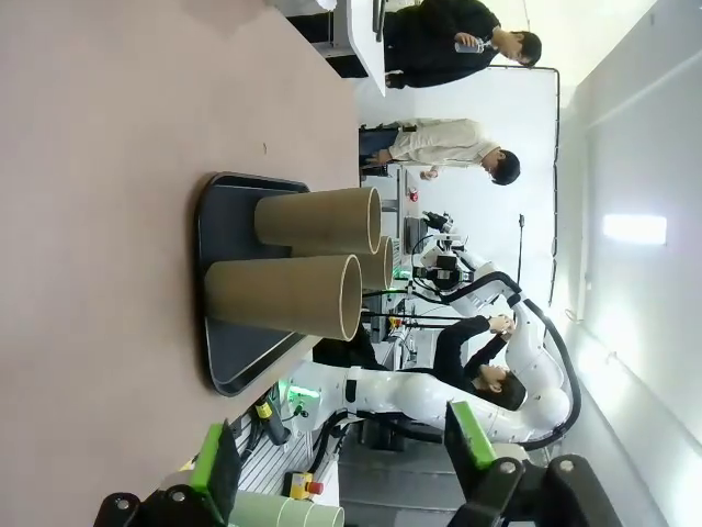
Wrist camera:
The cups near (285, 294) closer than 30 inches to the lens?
Yes.
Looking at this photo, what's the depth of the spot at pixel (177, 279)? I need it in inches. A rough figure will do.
14 inches.
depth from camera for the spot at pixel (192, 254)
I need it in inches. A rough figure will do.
15 inches.
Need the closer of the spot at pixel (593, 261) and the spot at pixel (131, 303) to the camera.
The spot at pixel (131, 303).
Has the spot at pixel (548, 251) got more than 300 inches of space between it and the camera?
No.
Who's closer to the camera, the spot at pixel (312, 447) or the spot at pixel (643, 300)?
The spot at pixel (312, 447).
